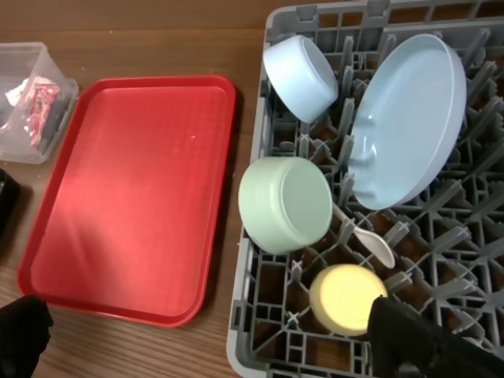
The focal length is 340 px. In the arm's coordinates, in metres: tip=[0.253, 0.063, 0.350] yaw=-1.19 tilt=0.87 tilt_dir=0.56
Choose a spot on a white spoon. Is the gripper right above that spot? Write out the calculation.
White spoon: at (376, 244)
Going straight down, the gripper lands at: (264, 336)
Offset right in the image: about 0.137 m
Offset up in the image: about 0.101 m
Image right, in the arm's axes = (cos(yaw), sin(yaw)) = (cos(-1.19), sin(-1.19)) = (0.372, -0.928)
Image up, in the arm's axes = (-sin(yaw), cos(yaw)) = (0.928, 0.372)
Move = offset right * image right + offset up * image up = 0.137 * (0.372, -0.928) + 0.101 * (0.928, 0.372) = (0.145, -0.090) m
Target = tip + move = (0.253, 0.063) + (0.145, -0.090) = (0.398, -0.027) m
Length of the move = sqrt(0.145^2 + (-0.090)^2) = 0.171 m
Lined up (within 0.02 m)? 0.171 >= 0.02, so no
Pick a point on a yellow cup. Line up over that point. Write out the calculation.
Yellow cup: at (349, 297)
Going straight down, the gripper lands at: (264, 336)
Offset right in the image: about 0.081 m
Offset up in the image: about 0.031 m
Image right, in the arm's axes = (cos(yaw), sin(yaw)) = (cos(-1.19), sin(-1.19)) = (0.372, -0.928)
Image up, in the arm's axes = (-sin(yaw), cos(yaw)) = (0.928, 0.372)
Move = offset right * image right + offset up * image up = 0.081 * (0.372, -0.928) + 0.031 * (0.928, 0.372) = (0.059, -0.064) m
Target = tip + move = (0.253, 0.063) + (0.059, -0.064) = (0.312, -0.001) m
Length of the move = sqrt(0.059^2 + (-0.064)^2) = 0.087 m
Lined up to begin with (within 0.02 m)? 0.087 >= 0.02, so no
